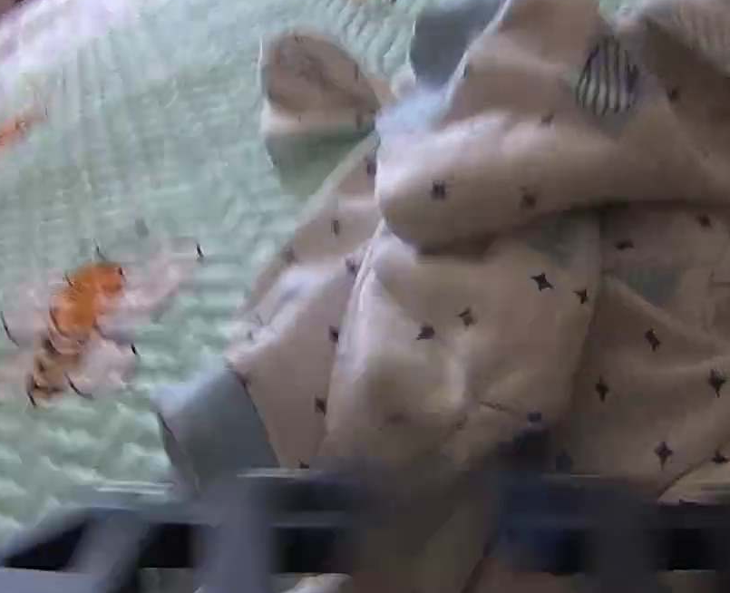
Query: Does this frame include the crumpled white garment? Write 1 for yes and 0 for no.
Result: 1
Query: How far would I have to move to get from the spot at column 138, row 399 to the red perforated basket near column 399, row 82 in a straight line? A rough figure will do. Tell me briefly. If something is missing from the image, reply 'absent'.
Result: absent
